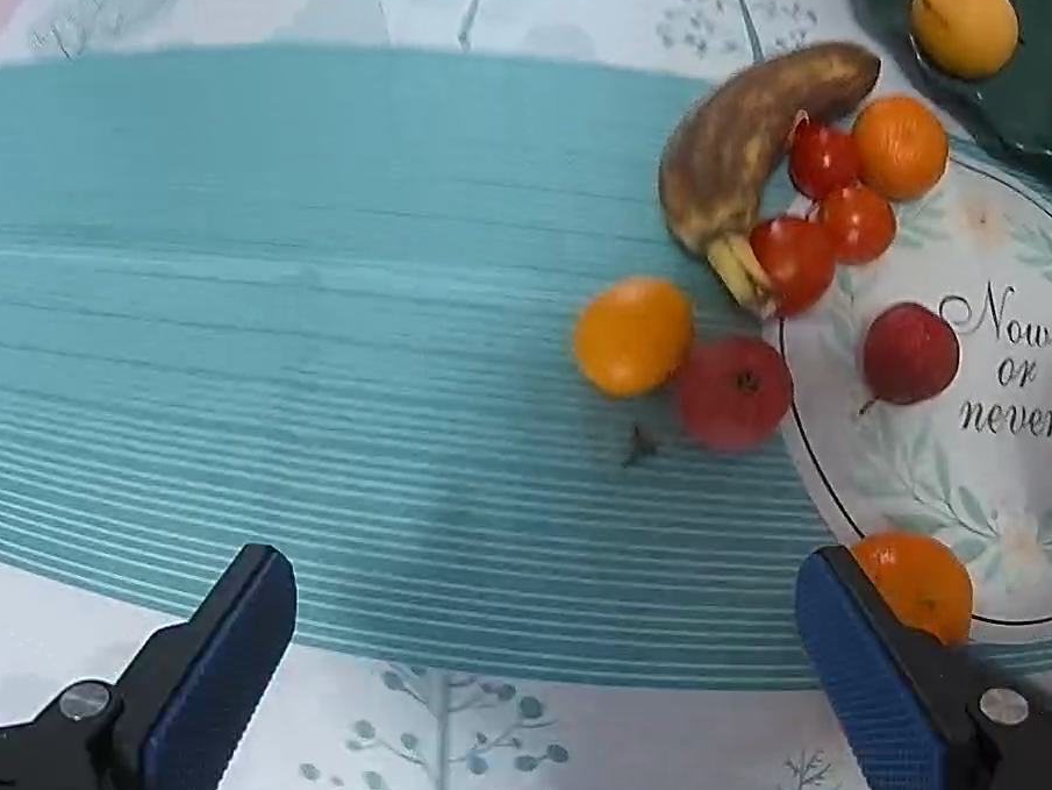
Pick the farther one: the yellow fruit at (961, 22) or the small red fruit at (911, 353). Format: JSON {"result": "yellow fruit"}
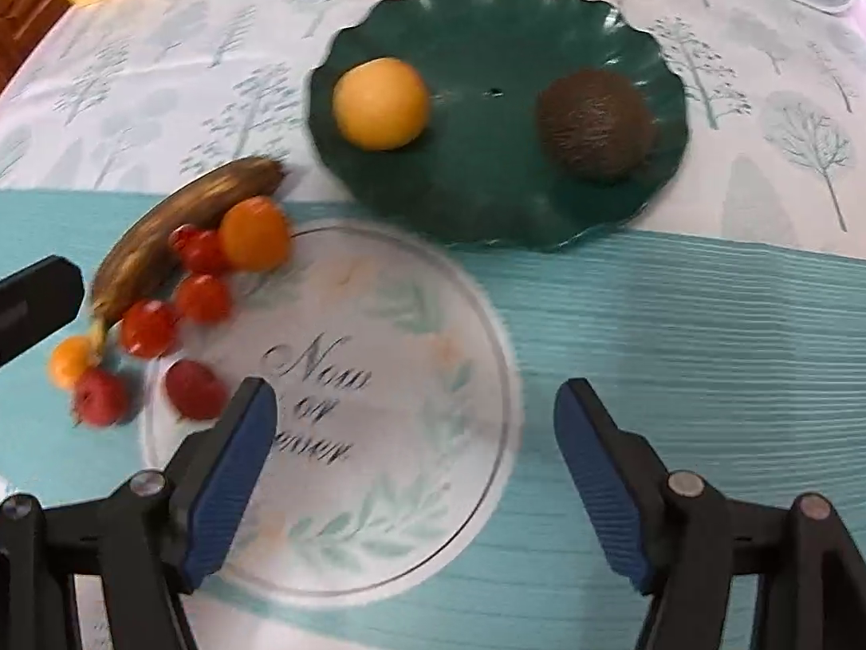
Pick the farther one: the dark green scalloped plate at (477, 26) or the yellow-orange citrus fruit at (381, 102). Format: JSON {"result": "dark green scalloped plate"}
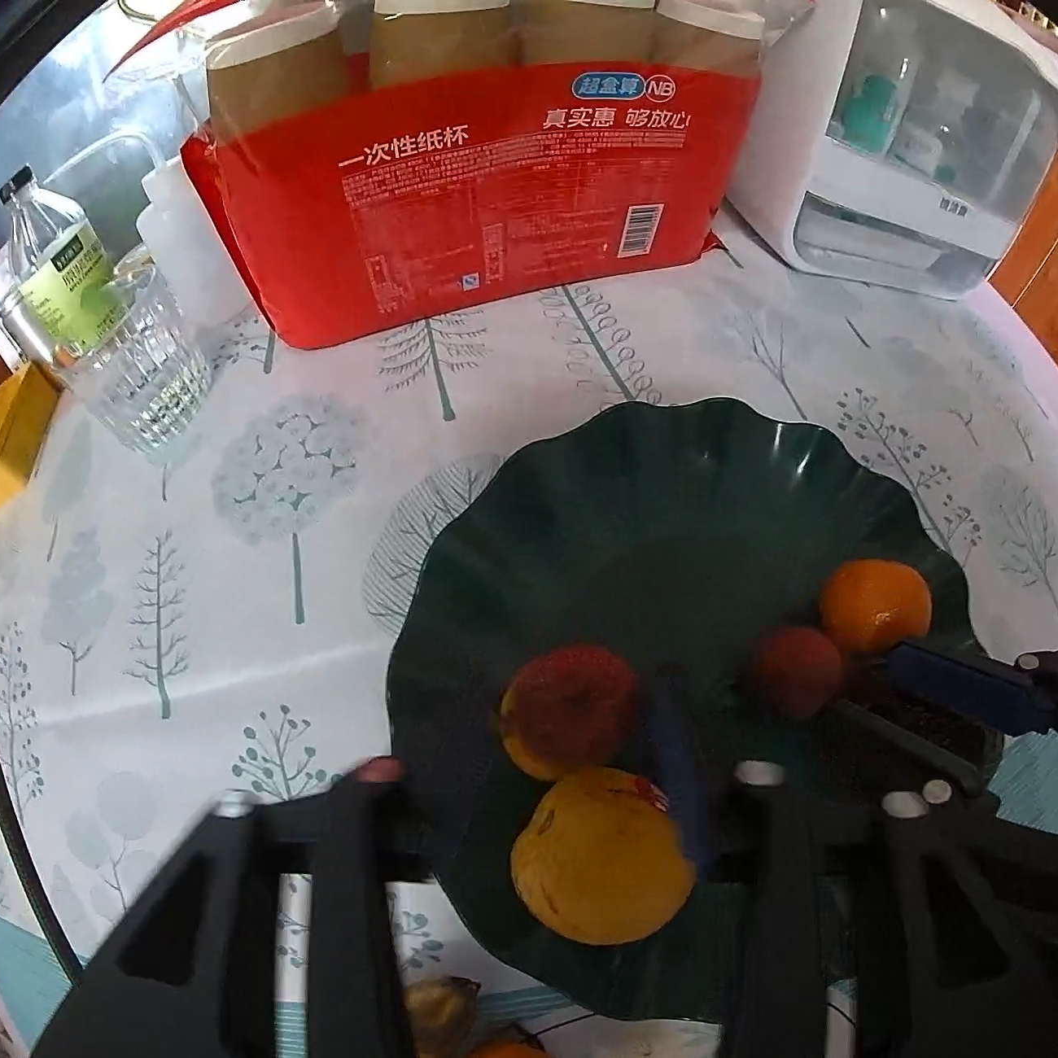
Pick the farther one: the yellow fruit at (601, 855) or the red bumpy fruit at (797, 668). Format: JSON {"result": "red bumpy fruit"}
